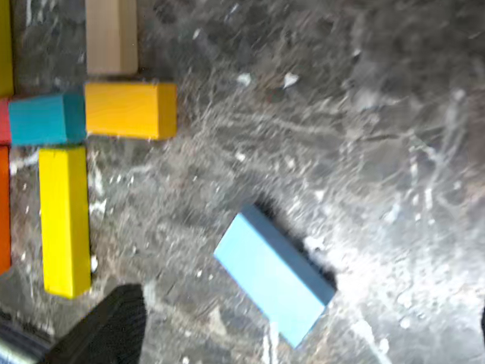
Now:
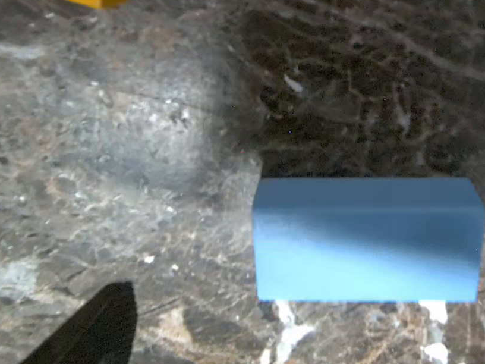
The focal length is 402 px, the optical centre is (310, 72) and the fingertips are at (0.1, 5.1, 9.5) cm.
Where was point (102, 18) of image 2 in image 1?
[169, 145]
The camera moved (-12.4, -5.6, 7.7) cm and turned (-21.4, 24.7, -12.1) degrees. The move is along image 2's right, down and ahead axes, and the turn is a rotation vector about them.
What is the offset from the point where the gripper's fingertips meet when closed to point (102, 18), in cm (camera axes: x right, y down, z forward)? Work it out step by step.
Same point in image 1: (169, 145)
Lens distortion: small
Without the rotation = (169, 145) rotated by (21.4, -24.7, 12.1) degrees = (-84, -75)
Disparity in x = -84 − 102 = -186 px
Pixels from centre = -84 − 310 = -394 px
Depth = (focal length × move right − pixels from centre × move ahead) / disparity = (402 × (-12.4) − (-394) × 7.7) / (-186) = (-4984.8 − (-3033.8)) / (-186) = -1951 / (-186) = 10.5 cm
Right of the camera = (x − centre x) × depth / focal length = (102 − 310) × 10.5 / 402 = -5.4 cm
Down from the camera = (y − centre y) × depth / focal length = (18 − 72) × 10.5 / 402 = -1.4 cm
Offset = (right, down, depth) − fingertips = (-5.4, -1.4, 10.5) − (0.1, 5.1, 9.5) = (-5.5, -6.5, 1.0) cm
Between the fingers? no
